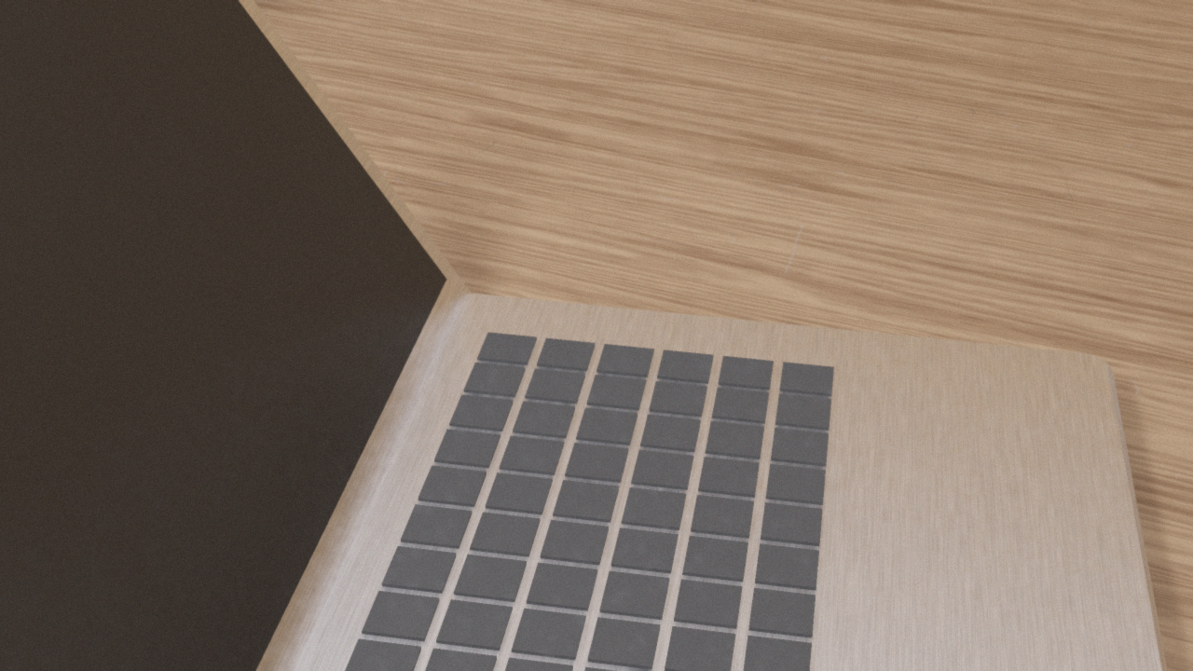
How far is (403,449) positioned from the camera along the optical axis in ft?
1.65

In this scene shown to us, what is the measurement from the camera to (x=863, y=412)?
0.53 metres

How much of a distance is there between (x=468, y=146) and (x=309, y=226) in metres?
0.21

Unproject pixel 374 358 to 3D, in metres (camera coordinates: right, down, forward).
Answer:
(-0.066, 0.007, 0.513)

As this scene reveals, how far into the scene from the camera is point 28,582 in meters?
0.36

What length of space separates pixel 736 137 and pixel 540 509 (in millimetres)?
290

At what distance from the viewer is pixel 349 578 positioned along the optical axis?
1.483 ft

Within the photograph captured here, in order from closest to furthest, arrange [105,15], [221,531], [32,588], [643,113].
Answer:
1. [32,588]
2. [221,531]
3. [105,15]
4. [643,113]

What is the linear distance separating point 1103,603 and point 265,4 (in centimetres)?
54.8

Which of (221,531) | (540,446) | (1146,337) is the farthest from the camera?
(1146,337)

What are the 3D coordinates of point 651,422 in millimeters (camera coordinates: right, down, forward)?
(16, 26, 516)

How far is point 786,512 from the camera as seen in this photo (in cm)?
47.9

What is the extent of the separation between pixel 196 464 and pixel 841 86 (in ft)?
1.43

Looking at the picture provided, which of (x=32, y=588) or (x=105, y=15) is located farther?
(x=105, y=15)

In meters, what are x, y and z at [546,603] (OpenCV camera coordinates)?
(-0.013, 0.068, 0.444)

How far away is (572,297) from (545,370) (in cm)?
7.1

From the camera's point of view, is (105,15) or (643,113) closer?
(105,15)

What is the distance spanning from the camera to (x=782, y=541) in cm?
46.9

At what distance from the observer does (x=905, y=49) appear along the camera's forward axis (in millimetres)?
817

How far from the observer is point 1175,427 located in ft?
1.78

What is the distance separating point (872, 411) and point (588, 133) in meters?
0.24

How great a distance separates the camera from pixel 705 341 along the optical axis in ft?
1.83

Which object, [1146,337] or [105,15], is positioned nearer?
[105,15]
